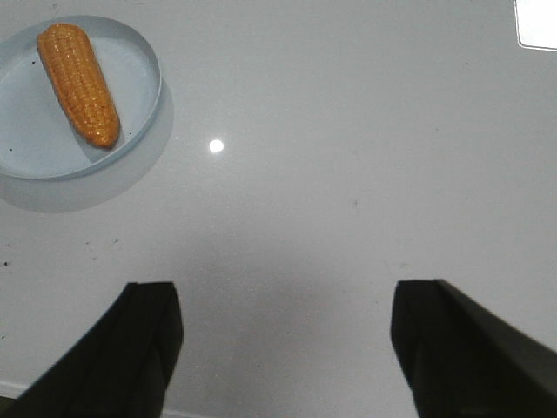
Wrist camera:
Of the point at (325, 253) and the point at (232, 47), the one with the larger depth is the point at (232, 47).
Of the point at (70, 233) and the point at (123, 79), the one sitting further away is the point at (123, 79).
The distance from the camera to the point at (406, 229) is 35.3 centimeters.
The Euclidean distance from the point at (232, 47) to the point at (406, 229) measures 25.0 centimeters.
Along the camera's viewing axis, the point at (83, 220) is 36.3 centimeters out.
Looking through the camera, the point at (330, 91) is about 41.3 centimeters away.
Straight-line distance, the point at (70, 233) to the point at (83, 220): 1.4 centimeters.
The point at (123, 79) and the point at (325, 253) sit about 26.1 centimeters from each other.
